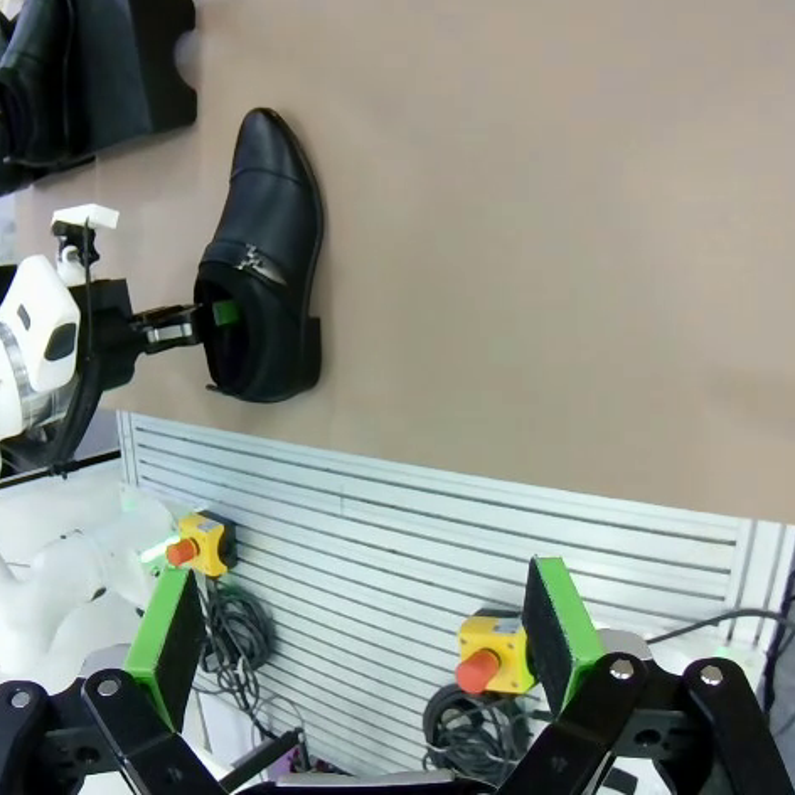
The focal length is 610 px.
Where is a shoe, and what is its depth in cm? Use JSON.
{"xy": [258, 265], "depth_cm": 49.8}
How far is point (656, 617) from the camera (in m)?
0.546
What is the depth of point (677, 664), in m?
0.511
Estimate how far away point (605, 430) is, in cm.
42.4
